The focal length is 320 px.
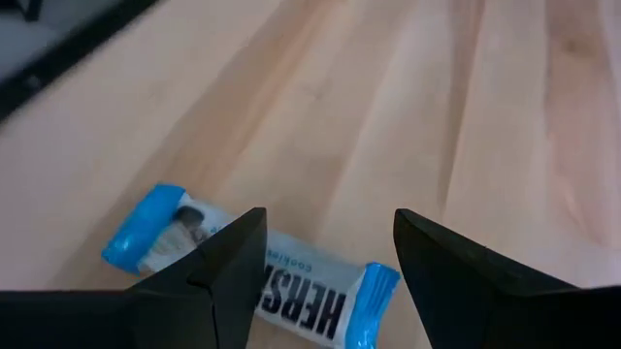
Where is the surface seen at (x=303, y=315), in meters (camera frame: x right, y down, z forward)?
(-0.002, 0.044, 0.098)

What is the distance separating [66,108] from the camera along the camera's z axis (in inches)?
5.52

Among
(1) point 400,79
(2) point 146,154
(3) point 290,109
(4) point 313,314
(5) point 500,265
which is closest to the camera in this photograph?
(5) point 500,265

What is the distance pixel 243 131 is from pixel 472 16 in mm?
189

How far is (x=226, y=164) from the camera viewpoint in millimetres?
134

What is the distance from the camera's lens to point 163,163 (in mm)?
131

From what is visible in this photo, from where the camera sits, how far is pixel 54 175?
0.122 meters

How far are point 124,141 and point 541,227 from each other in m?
0.184

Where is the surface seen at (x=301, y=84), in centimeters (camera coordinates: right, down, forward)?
(-0.4, -4.6, 16.5)

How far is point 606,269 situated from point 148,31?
246 millimetres

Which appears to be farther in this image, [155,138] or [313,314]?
[155,138]

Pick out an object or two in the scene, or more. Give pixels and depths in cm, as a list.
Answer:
- blue-and-white bar [303,295]: 10.0 cm

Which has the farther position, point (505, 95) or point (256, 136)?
point (505, 95)

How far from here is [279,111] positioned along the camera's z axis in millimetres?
153

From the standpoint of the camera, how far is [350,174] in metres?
0.139

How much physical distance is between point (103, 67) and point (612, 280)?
246 millimetres

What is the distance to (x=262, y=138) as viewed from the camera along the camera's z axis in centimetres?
14.4

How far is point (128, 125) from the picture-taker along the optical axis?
0.139m
